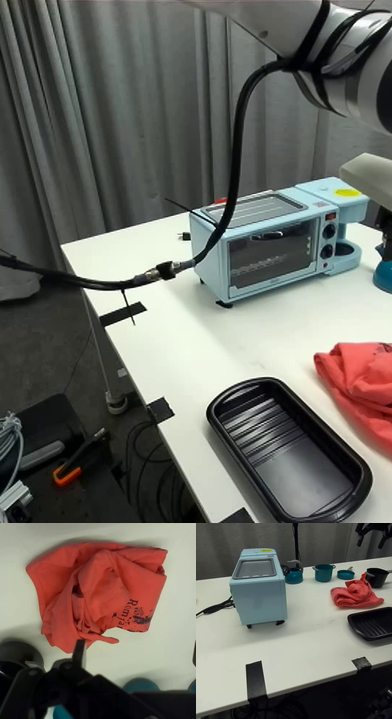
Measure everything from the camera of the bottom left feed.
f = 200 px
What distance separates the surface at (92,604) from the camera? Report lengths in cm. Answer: 32.6 cm.
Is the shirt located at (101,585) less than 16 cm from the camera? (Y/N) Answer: N.
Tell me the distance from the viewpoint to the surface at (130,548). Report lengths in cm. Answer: 35.7 cm.
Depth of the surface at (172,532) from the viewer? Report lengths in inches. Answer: 14.4 in.
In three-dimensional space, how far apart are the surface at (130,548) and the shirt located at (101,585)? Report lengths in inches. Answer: 3.7 in.
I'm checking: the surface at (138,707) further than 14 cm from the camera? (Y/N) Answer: N.
